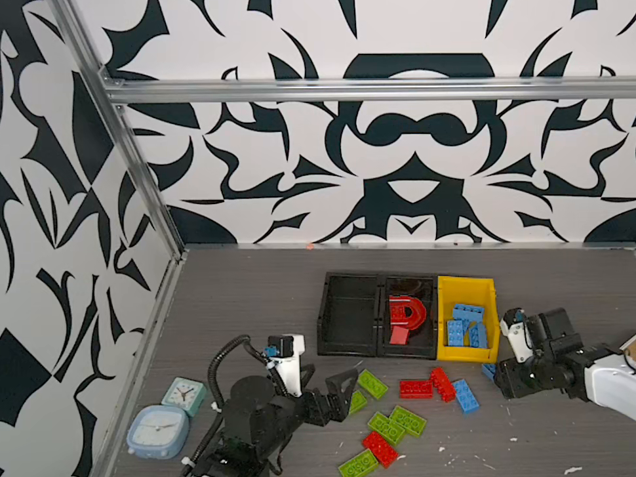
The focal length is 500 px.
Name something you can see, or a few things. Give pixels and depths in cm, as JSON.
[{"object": "red lego", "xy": [386, 455], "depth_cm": 88.8}, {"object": "red lego flat", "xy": [410, 389], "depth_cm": 97.9}, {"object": "small green alarm clock", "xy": [188, 394], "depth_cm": 95.7}, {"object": "blue square alarm clock", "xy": [154, 432], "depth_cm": 89.8}]
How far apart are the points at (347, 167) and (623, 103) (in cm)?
59.0
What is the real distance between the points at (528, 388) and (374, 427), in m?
0.287
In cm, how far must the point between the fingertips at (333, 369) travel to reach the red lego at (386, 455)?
19.1
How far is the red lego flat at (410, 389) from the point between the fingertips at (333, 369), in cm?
20.7
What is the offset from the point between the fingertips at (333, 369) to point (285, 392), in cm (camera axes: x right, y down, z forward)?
-6.2, 2.1, -8.7
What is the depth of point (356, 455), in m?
0.879
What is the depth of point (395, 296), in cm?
111.2
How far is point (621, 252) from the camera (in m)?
1.274
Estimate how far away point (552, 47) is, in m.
0.914
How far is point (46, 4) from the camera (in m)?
0.821
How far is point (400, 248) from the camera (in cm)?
127.4
